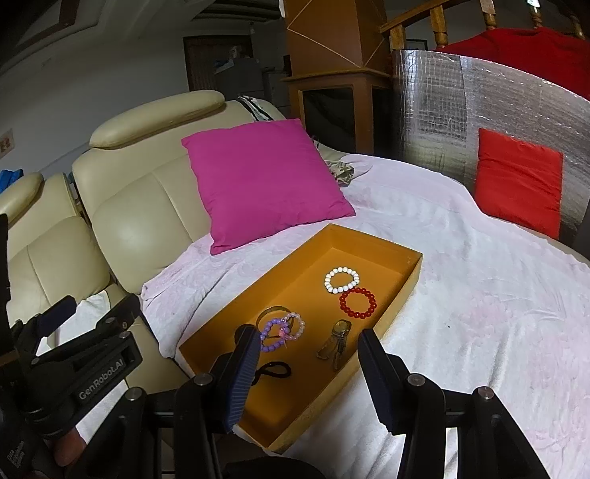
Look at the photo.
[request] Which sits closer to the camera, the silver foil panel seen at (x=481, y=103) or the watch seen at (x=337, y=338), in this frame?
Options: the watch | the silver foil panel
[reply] the watch
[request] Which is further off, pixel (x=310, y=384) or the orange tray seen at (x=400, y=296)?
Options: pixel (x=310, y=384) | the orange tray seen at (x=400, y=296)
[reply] the orange tray seen at (x=400, y=296)
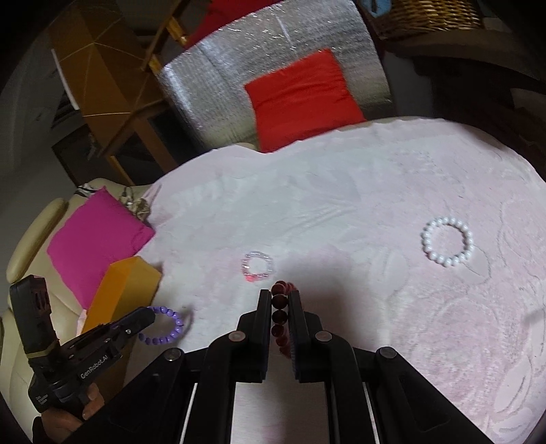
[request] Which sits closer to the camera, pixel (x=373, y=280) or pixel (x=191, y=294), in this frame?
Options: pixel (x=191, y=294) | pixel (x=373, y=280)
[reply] pixel (x=373, y=280)
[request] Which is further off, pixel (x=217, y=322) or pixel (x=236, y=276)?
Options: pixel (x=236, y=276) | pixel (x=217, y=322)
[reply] pixel (x=236, y=276)
